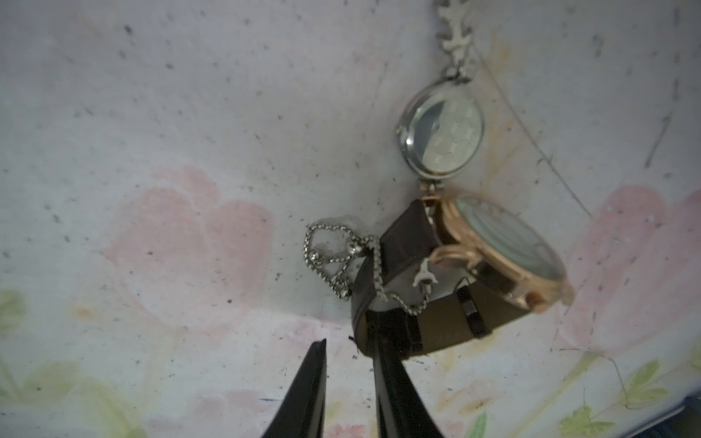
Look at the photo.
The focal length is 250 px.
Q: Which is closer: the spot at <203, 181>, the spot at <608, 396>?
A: spot at <203, 181>
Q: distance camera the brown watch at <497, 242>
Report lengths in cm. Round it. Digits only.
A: 7
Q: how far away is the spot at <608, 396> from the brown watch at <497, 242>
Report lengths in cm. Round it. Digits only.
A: 19
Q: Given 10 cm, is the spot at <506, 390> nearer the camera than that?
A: No.
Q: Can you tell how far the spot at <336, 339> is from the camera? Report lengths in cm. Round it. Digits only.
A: 12
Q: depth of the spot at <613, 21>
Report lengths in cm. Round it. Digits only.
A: 7
